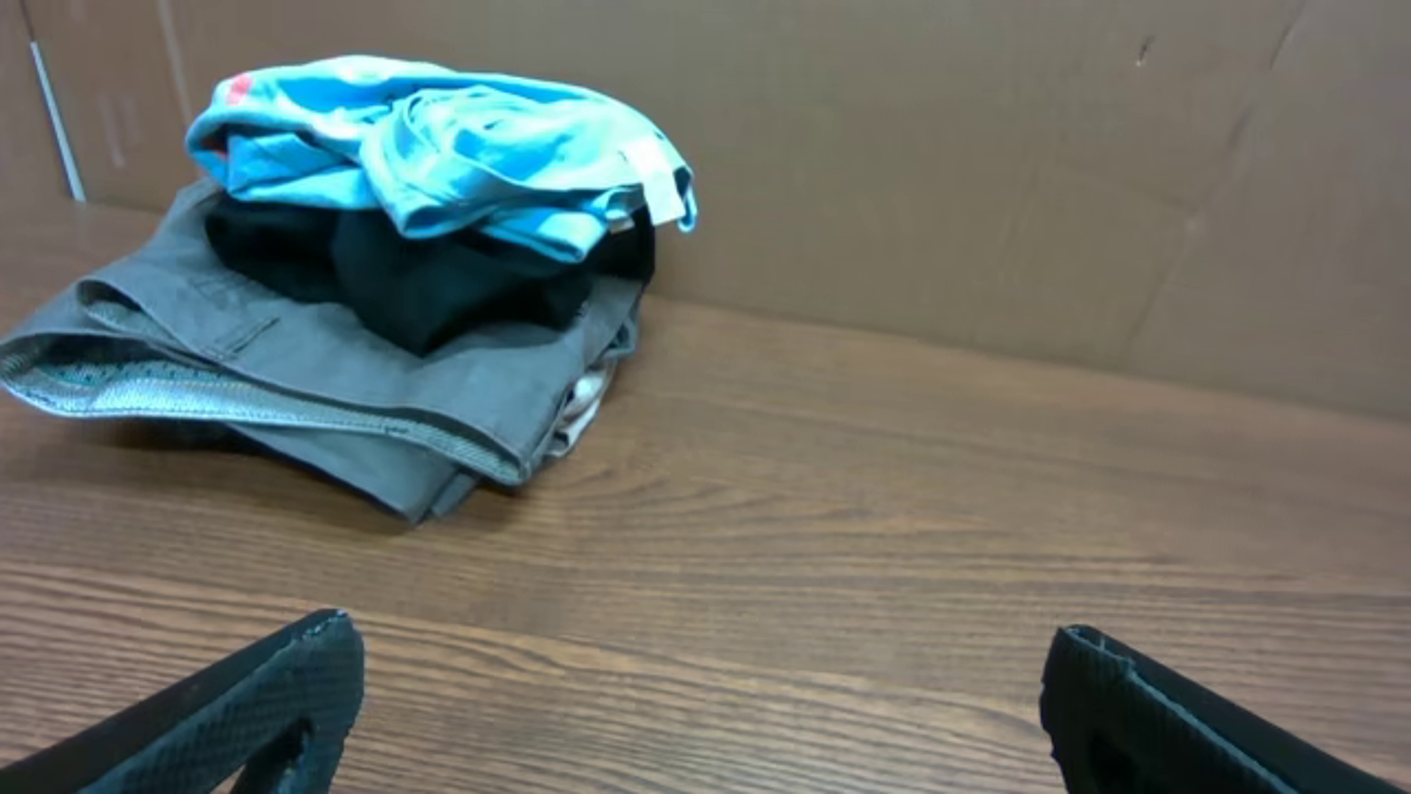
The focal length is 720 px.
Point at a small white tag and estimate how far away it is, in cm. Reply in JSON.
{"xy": [644, 155], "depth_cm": 38.2}
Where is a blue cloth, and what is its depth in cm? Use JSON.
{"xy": [492, 153], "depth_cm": 33.7}
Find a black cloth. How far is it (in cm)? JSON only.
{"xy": [424, 287], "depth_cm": 32.7}
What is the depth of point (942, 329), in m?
0.632
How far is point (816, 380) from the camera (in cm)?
53.6
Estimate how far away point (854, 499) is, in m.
0.415
